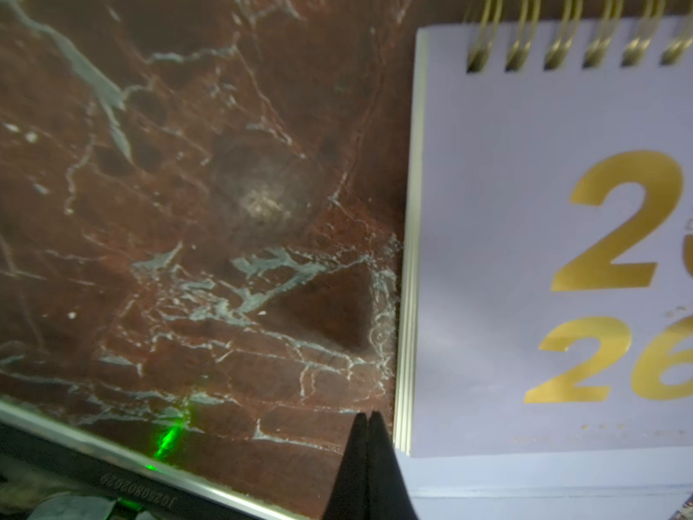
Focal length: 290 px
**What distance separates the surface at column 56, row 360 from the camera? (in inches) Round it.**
5

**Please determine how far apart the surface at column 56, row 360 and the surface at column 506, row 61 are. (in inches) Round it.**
7

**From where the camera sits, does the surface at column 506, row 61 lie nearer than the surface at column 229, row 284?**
Yes

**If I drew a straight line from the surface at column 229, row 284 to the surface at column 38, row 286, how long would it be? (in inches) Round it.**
3

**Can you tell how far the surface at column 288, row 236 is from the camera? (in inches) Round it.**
4

